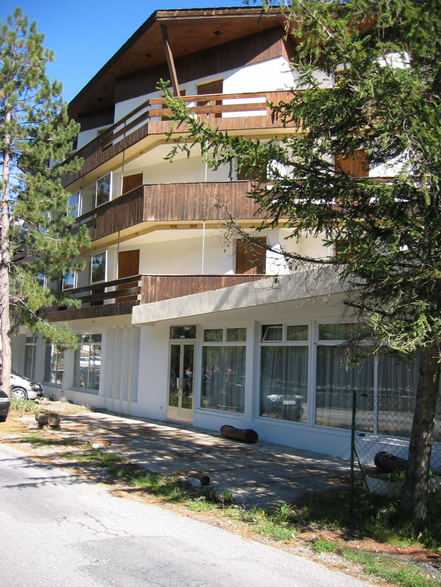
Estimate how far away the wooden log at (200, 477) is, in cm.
910.9
